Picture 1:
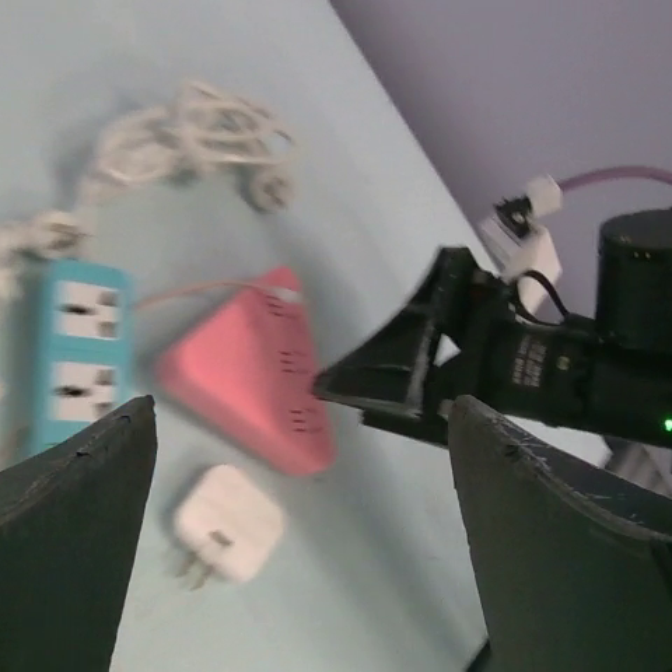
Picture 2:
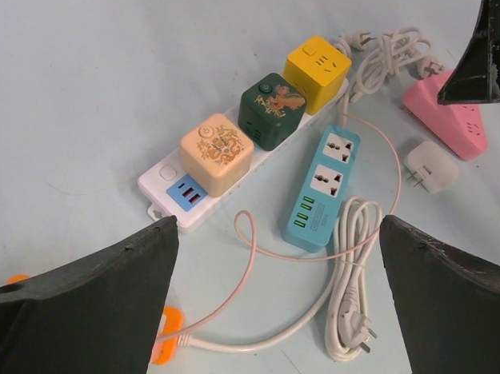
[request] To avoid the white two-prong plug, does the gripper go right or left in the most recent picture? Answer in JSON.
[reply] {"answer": "left"}
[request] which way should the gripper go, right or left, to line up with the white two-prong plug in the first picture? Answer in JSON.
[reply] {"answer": "left"}
